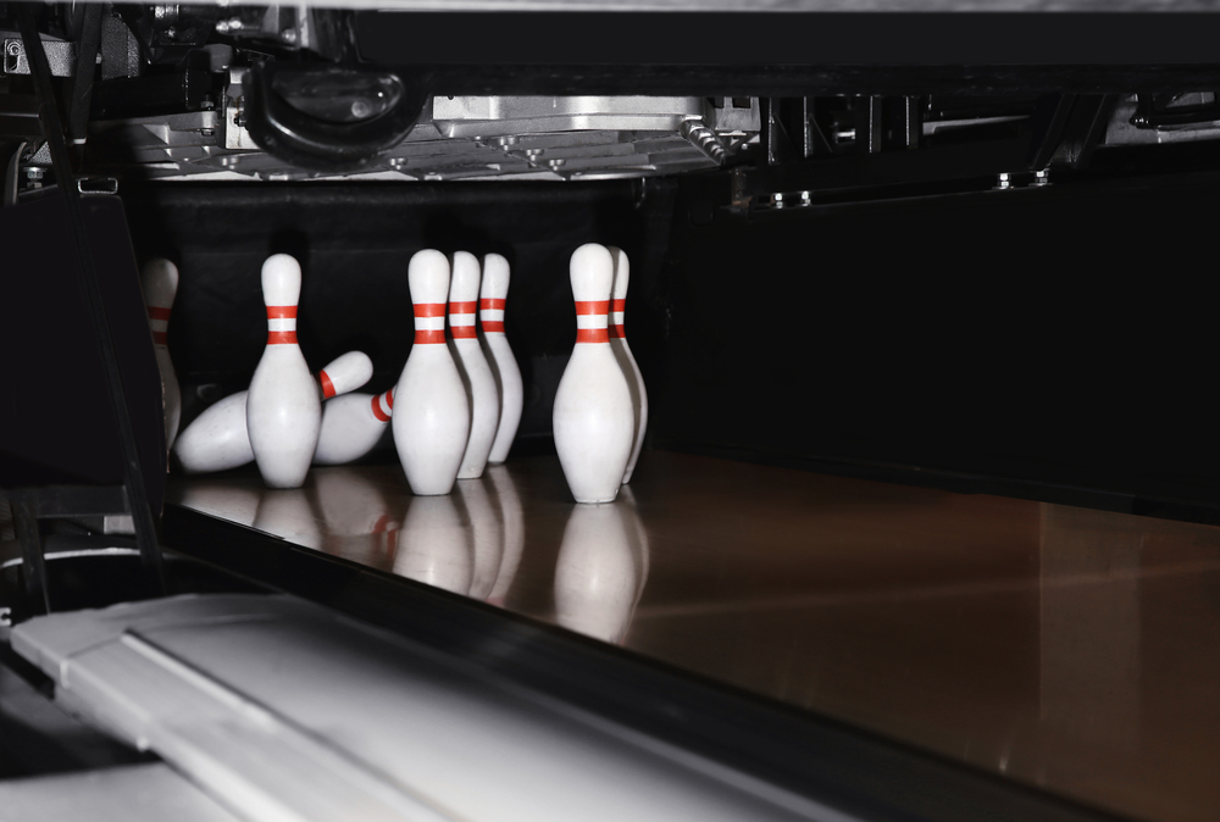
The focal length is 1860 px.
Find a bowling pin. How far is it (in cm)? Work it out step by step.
Location: (592, 389)
Edge pixels: (592, 243), (594, 501)
Size in the image = √((594 − 592)² + (501 − 243)²) = 258 px
Physical size ≈ 38.0 cm
Distance = focal length × physical size / size in the image = 1860 × 38.0 / 258 = 274.0 cm
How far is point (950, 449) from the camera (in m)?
2.974
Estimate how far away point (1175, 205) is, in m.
2.592
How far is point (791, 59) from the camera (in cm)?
155.7
